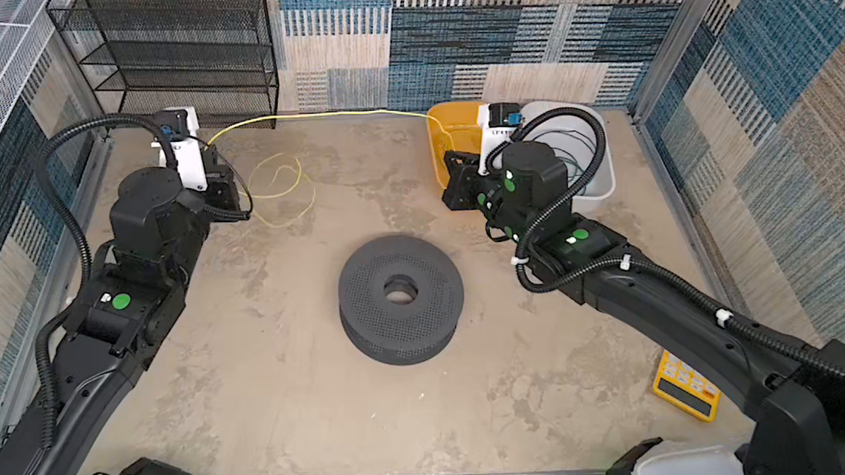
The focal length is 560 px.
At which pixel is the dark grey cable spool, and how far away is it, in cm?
(381, 331), 85.1 cm
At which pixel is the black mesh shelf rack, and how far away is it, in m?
(160, 44), 1.123 m
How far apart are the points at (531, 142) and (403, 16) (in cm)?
54.8
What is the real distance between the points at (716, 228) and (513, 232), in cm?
62.4
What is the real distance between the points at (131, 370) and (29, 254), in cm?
62.6
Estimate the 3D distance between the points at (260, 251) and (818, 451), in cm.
78.7
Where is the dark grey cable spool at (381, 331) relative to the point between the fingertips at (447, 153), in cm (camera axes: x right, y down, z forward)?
-9.4, 26.8, 3.2
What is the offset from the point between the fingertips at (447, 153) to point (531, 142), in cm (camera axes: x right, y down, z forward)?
6.3, -0.6, -18.3
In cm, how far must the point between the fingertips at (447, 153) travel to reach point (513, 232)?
19.6
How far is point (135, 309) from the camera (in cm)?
49.5
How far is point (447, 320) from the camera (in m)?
0.881
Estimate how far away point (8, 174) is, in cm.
93.3
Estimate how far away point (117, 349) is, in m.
0.473
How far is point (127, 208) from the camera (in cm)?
49.3
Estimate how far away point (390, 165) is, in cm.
114.8
